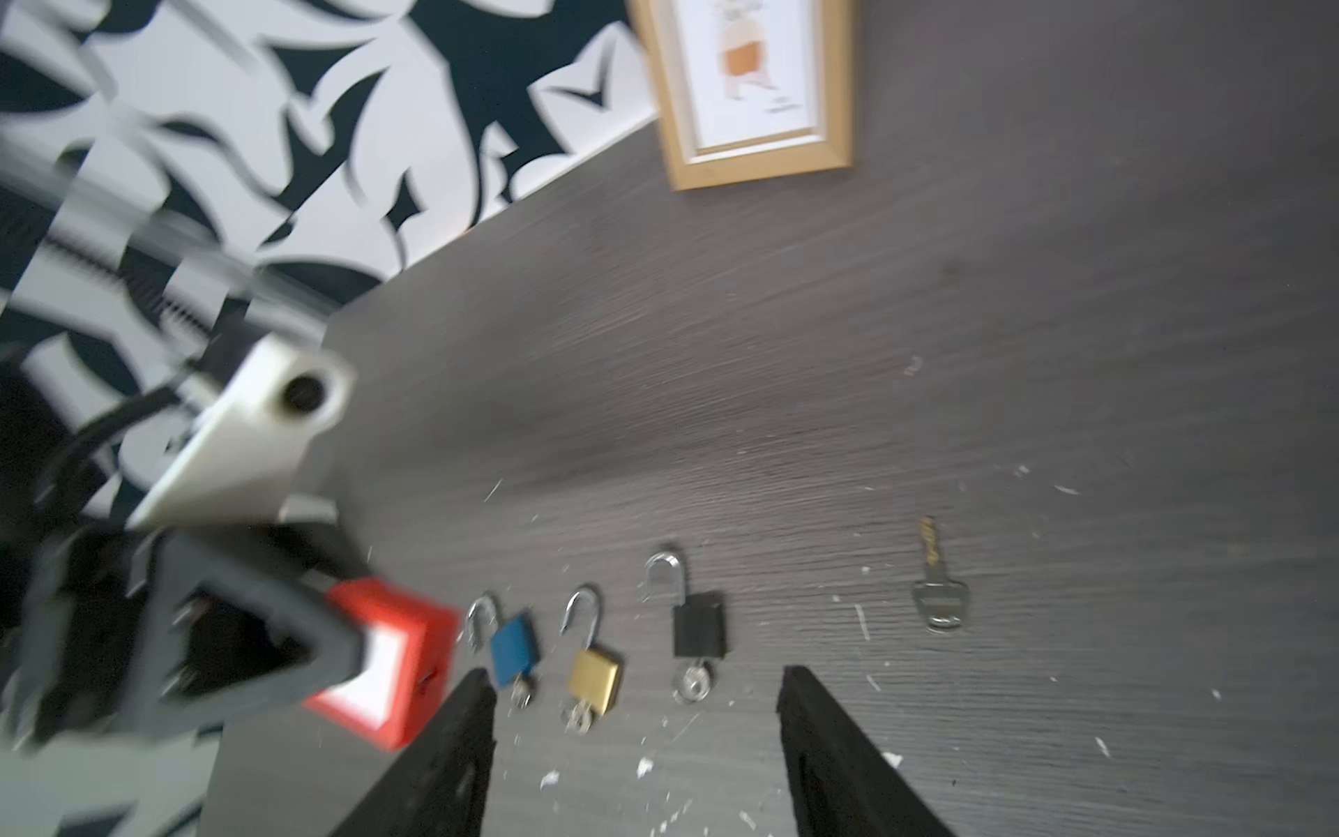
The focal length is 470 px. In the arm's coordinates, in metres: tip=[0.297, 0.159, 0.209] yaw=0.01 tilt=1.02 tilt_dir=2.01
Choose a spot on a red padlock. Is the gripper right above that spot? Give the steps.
Red padlock: pixel (383, 704)
Going straight down, the gripper lands at: (846, 663)
Offset right in the picture ≈ -0.105 m
Offset up in the picture ≈ -0.008 m
Picture right, in the arm's axes = (cos(yaw), sin(yaw)) = (cos(0.01), sin(0.01)) = (1.000, 0.010)
Picture up, in the arm's axes = (-sin(yaw), cos(yaw)) = (-0.010, 1.000)
Move = offset right × picture right + offset up × picture up = -0.105 × (1.000, 0.010) + (-0.008) × (-0.010, 1.000) = (-0.105, -0.009) m
Goal = tip + move = (0.297, 0.159) + (-0.105, -0.009) = (0.192, 0.150) m
Length of the move = √((-0.105)² + (-0.009)²) = 0.105 m
Lined up (within 0.02 m)? 0.105 ≥ 0.02, so no
